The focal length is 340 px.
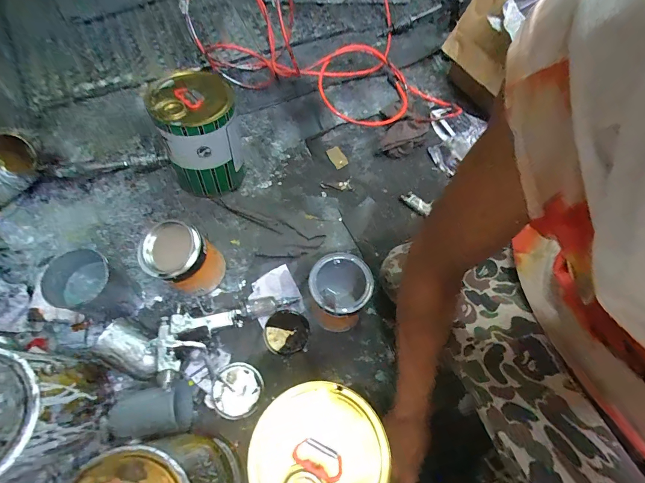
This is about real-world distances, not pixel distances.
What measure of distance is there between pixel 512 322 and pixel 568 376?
0.086 meters

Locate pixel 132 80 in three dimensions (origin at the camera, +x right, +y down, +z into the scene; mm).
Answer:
(-544, -462, 978)

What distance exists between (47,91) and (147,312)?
732mm

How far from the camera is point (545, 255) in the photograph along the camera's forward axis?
0.489 meters

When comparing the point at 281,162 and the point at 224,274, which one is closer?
the point at 224,274

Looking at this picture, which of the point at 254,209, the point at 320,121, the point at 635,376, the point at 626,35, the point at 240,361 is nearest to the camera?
the point at 626,35

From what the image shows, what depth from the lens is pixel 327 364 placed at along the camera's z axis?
0.647m

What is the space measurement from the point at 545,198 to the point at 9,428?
61.5cm

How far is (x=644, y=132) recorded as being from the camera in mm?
158

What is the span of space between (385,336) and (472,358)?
10.55 inches

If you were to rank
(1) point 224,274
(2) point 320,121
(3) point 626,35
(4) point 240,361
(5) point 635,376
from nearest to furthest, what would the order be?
(3) point 626,35 < (5) point 635,376 < (4) point 240,361 < (1) point 224,274 < (2) point 320,121

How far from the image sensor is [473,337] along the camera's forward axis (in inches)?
16.69

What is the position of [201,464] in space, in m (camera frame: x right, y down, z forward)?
(-0.155, 0.285, 0.436)

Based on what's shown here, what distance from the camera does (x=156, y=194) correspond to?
806 millimetres

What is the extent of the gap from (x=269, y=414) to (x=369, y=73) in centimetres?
88.0

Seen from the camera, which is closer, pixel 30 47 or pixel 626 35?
pixel 626 35

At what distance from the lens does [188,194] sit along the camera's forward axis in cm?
78.8

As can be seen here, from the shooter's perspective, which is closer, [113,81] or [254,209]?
[254,209]

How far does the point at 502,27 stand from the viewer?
72.1 centimetres

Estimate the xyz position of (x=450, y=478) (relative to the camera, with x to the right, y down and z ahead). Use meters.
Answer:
(0.216, 0.399, 0.573)

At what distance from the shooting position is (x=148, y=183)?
82.2 cm

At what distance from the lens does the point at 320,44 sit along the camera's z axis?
103.4 cm

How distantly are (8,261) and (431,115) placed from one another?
3.338 ft
